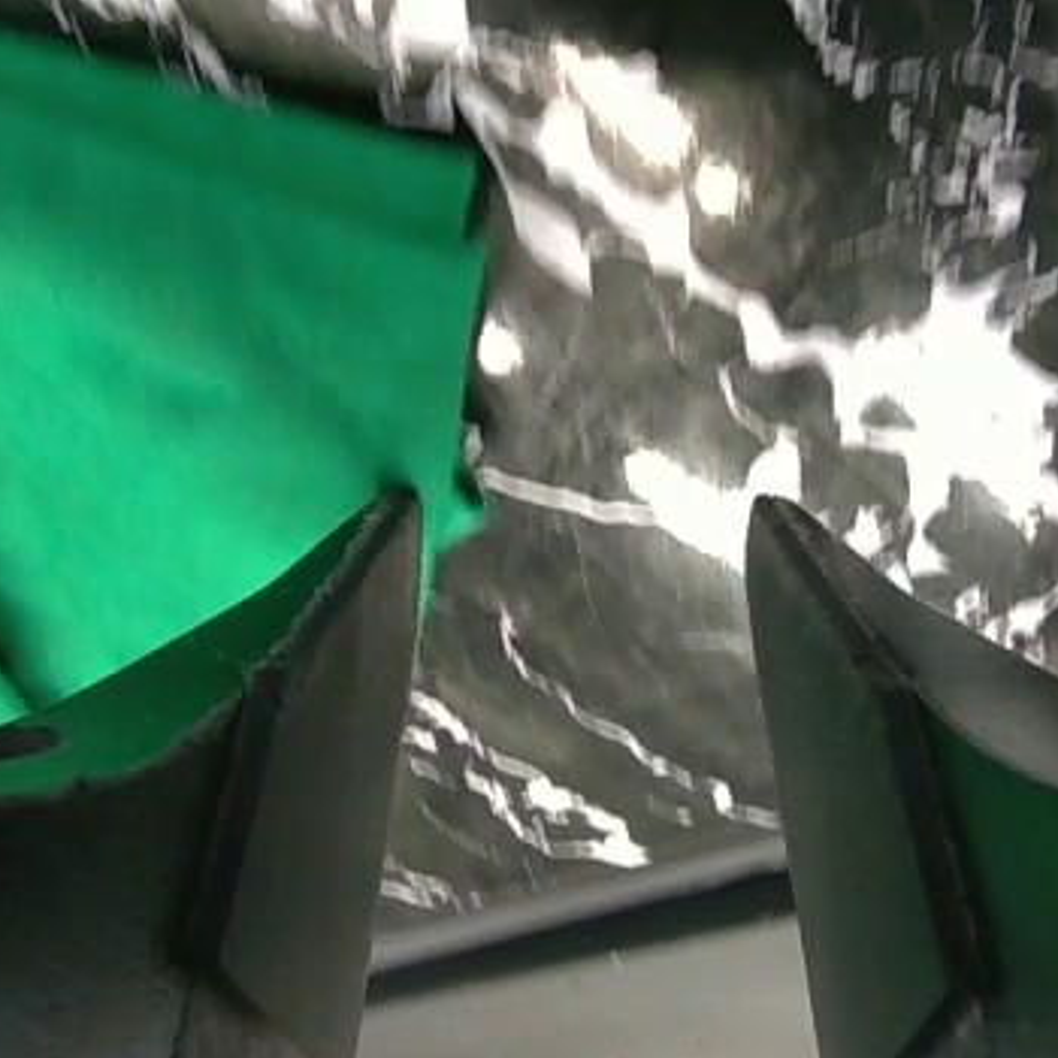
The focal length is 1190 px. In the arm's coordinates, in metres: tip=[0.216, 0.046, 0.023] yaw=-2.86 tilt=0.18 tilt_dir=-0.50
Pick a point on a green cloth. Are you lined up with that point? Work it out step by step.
Green cloth: pixel (19, 343)
Spot straight below the gripper: (596, 419)
Gap right in the picture ≈ -0.076 m
Gap up in the picture ≈ 0.014 m
Picture right, in the arm's axes = (cos(yaw), sin(yaw)) = (cos(-2.86), sin(-2.86)) = (-0.961, -0.278)
Picture up, in the arm's axes = (-sin(yaw), cos(yaw)) = (0.278, -0.961)
Move = gap right × picture right + gap up × picture up = -0.076 × (-0.961, -0.278) + 0.014 × (0.278, -0.961) = (0.077, 0.008) m
Target = tip + move = (0.216, 0.046) + (0.077, 0.008) = (0.293, 0.054) m
Length of the move = √(0.077² + 0.008²) = 0.077 m
Lined up (within 0.02 m)? 0.077 ≥ 0.02, so no
